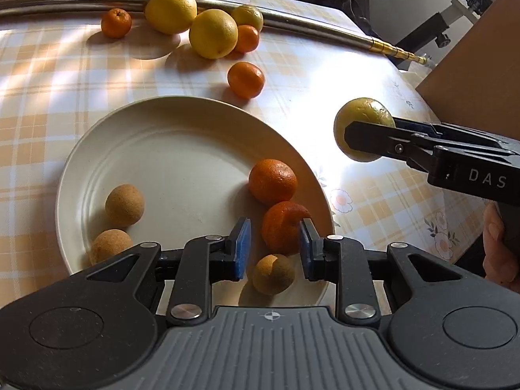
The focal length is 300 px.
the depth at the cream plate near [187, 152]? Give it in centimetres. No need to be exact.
23 centimetres.
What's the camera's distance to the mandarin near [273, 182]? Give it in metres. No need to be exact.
Around 0.22 metres.
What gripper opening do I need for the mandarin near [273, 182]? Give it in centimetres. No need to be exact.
I'd put it at 4 centimetres.
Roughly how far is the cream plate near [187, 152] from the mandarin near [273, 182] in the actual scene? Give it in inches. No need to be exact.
That's roughly 3 inches.
